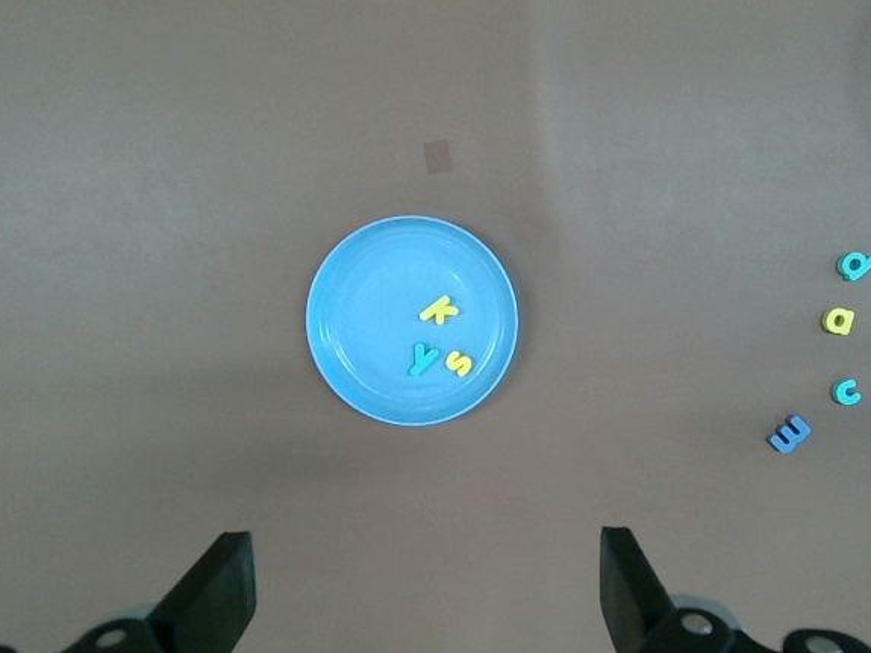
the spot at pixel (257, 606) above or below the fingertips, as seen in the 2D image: below
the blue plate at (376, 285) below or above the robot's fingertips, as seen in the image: above
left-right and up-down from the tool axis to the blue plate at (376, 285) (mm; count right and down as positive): (-77, -59)
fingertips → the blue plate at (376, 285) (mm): 416
